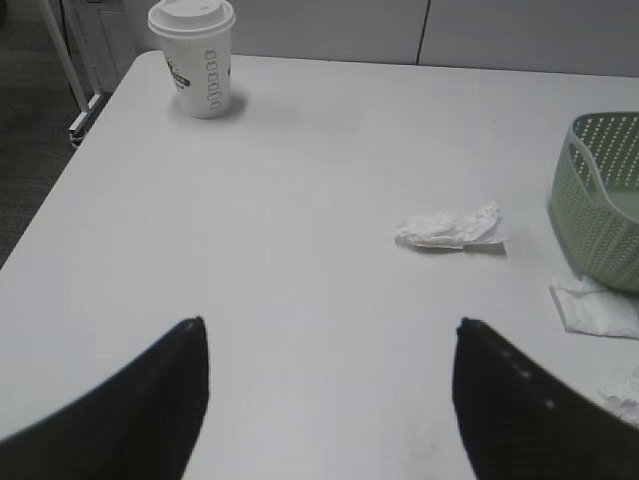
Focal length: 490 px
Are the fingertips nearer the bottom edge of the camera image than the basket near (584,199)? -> yes
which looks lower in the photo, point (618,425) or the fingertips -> point (618,425)
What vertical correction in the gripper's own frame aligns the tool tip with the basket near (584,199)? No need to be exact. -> down: 5 centimeters
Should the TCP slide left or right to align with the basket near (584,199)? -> right
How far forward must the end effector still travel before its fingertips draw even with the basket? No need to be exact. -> about 30 centimeters
